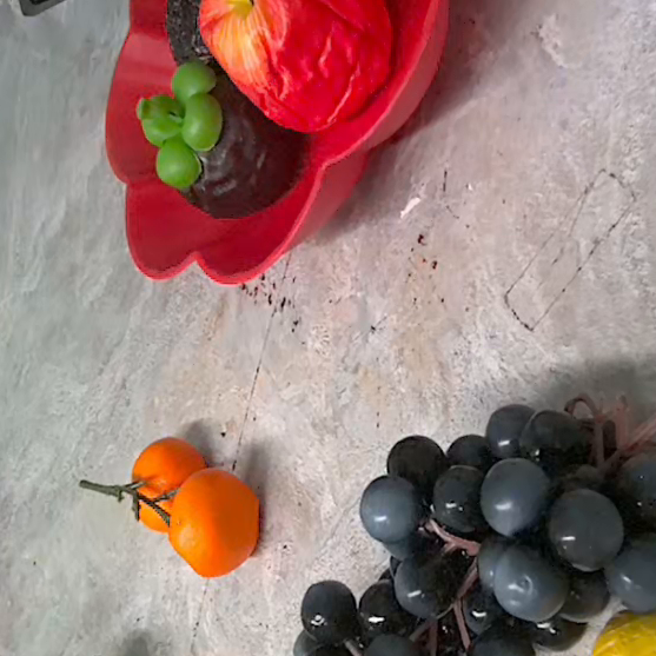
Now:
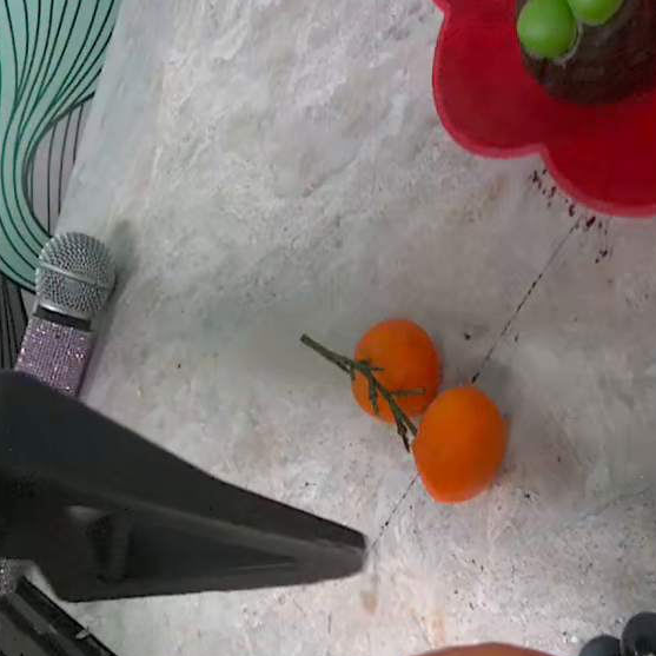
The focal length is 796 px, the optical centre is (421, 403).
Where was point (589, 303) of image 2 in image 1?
[294, 366]
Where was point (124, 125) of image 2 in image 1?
out of view
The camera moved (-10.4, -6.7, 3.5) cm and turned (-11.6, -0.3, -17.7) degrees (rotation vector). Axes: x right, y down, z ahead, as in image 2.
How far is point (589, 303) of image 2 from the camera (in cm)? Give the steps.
In image 1: (294, 366)
Lens distortion: small
With the camera's turn undone = (294, 366) rotated by (11.6, 0.3, 17.7) degrees = (337, 165)
Disparity in x = 337 - 589 = -252 px
Pixels from centre = 337 - 421 = -84 px
Depth = (focal length * move right - pixels from centre * move ahead) / disparity = (796 * (-10.4) - (-84) * 3.5) / (-252) = (-8278.4 - (-294)) / (-252) = -7984.4 / (-252) = 31.7 cm
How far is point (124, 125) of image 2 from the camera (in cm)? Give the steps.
In image 1: out of view, so can't triangulate
Depth by eye: about 60.7 cm
